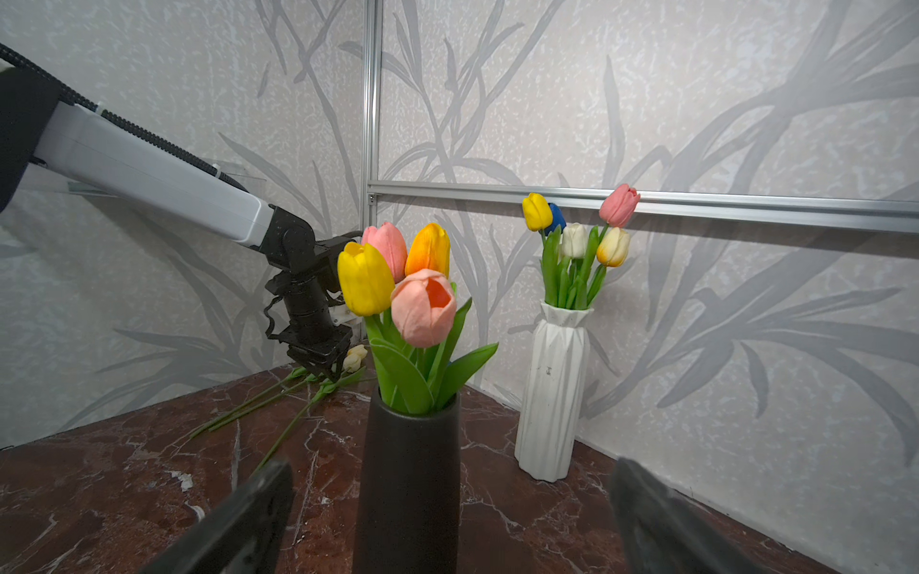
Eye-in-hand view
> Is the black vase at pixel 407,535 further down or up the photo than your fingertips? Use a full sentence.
The black vase at pixel 407,535 is further down in the photo.
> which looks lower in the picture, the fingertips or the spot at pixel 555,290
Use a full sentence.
In the picture, the fingertips appear lower than the spot at pixel 555,290.
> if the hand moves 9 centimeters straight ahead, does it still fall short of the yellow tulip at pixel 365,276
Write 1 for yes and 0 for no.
1
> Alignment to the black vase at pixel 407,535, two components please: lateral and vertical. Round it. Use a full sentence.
To aim the arm at the black vase at pixel 407,535, jog it 3 centimeters left and 18 centimeters down.
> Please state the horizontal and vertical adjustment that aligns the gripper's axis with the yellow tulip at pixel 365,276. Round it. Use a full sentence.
Aiming the tool tip at the yellow tulip at pixel 365,276 without moving forward requires 5 centimeters left and 0 centimeters up.
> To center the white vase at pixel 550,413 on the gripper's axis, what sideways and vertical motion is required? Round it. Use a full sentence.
The alignment correction needed for the white vase at pixel 550,413 in the gripper's own frame is 15 centimeters right and 26 centimeters down.
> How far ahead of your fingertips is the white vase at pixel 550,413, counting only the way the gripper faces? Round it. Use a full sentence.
The approach depth from the fingertips to the white vase at pixel 550,413 is about 26 centimeters.
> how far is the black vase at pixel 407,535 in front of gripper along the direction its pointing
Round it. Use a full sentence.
The axial distance from the jaws to the black vase at pixel 407,535 is 8 centimeters.
